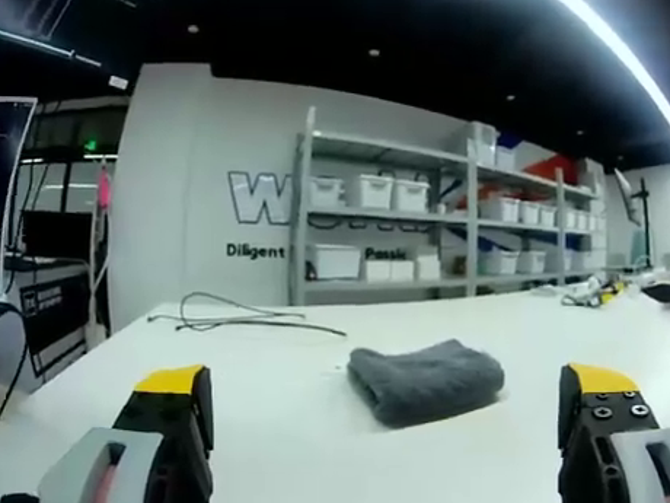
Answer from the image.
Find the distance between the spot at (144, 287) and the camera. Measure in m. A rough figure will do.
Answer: 2.3 m.
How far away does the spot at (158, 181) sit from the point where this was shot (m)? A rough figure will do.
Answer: 2.4 m.
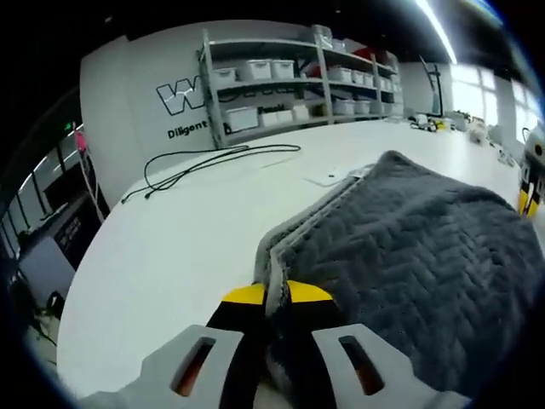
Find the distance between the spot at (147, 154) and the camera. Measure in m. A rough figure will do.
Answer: 1.8 m.
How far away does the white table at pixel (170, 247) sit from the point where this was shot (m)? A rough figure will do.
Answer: 0.2 m.
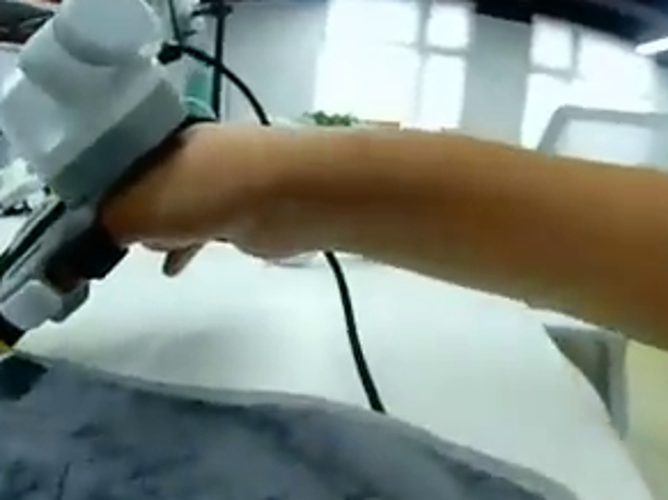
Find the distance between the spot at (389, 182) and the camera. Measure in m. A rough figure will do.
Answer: 0.2 m.
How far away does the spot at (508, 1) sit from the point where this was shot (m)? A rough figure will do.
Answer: 4.8 m.
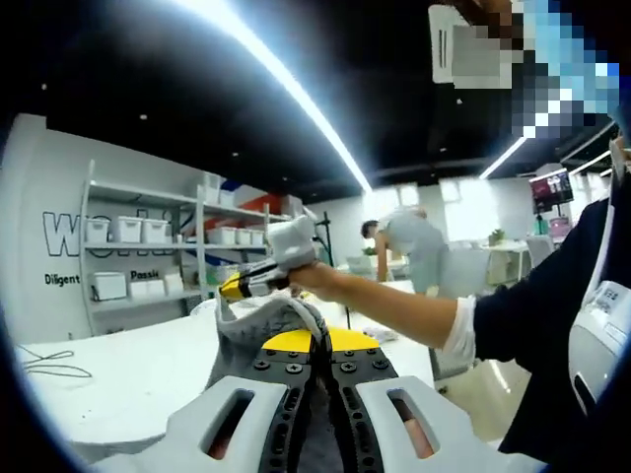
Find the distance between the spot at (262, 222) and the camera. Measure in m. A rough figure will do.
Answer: 4.1 m.
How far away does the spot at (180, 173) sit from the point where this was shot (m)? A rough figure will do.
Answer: 2.7 m.
